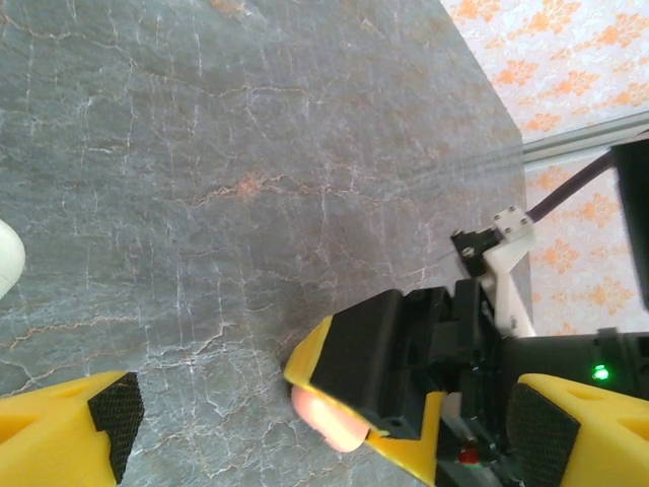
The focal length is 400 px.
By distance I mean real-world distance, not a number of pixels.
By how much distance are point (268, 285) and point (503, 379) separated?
12.0 cm

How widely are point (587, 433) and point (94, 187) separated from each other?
6.59 inches

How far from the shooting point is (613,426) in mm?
64

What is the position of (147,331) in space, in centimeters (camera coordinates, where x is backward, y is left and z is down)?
(-16.2, 7.0, 3.5)

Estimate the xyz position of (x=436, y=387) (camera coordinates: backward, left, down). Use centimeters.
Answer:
(-16.1, -4.7, 5.8)

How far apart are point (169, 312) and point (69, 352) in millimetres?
40

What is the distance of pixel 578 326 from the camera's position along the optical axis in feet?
2.031

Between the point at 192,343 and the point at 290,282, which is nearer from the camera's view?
the point at 192,343

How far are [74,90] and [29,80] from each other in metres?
0.014

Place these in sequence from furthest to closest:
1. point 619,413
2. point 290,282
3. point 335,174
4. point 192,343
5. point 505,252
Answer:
point 335,174
point 290,282
point 505,252
point 192,343
point 619,413

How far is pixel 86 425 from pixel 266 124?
0.608 feet

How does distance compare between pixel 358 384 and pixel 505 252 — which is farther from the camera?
pixel 505 252

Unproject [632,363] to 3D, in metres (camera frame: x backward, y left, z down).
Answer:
(-0.137, -0.108, 0.041)

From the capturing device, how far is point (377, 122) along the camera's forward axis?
0.325 m

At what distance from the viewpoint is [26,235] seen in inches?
5.31

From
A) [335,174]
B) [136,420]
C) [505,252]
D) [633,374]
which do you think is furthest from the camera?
[335,174]

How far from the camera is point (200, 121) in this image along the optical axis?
7.66 inches

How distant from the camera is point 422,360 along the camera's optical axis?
6.36 inches

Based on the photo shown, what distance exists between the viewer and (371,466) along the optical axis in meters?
0.262

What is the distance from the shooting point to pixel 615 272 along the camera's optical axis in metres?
0.609

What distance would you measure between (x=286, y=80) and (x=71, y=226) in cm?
15.5

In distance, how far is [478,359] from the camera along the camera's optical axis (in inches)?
5.83

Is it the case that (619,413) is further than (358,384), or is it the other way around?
(358,384)
